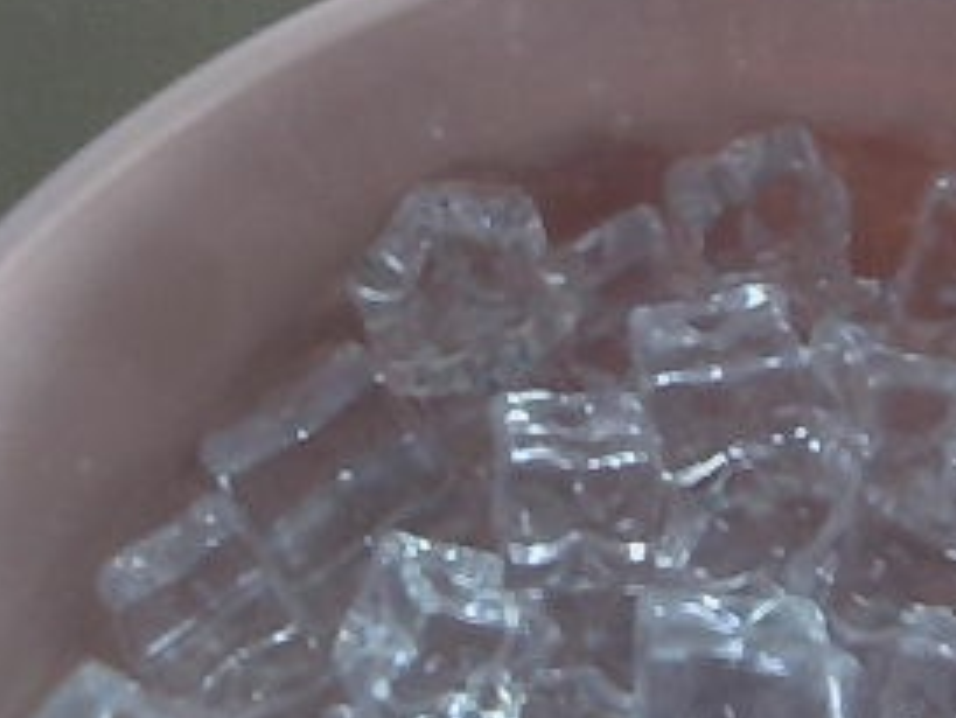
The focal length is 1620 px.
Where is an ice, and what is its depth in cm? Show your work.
Location: (460, 295)
Opposite edges: (428, 187), (490, 388)
Size in the image = sqrt((490 - 428)^2 + (388 - 187)^2) = 210 px
Real size ≈ 2.6 cm
Distance from the camera = focal length * real size / size in the image = 1620 * 2.6 / 210 = 20.1 cm
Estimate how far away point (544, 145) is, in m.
0.184
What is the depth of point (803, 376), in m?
0.191
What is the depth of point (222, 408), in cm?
19.5
